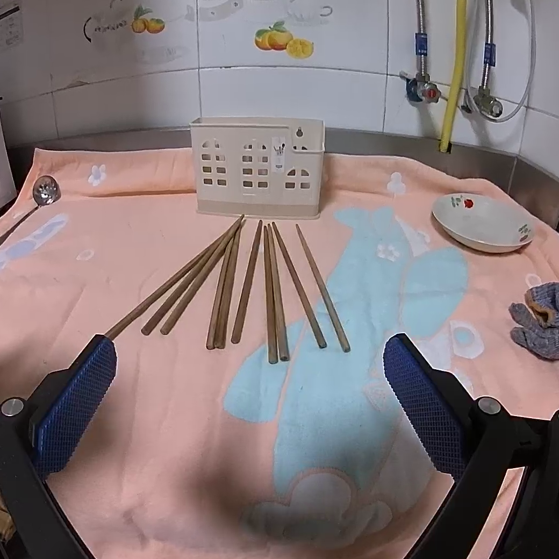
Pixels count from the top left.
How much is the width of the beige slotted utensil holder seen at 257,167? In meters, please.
0.190 m.
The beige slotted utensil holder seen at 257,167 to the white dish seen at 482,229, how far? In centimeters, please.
37.8 cm.
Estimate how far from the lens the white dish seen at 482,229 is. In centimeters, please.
43.9 cm.
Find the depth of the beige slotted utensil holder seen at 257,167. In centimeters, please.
46.0 cm.
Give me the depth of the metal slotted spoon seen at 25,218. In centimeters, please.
52.8 cm.
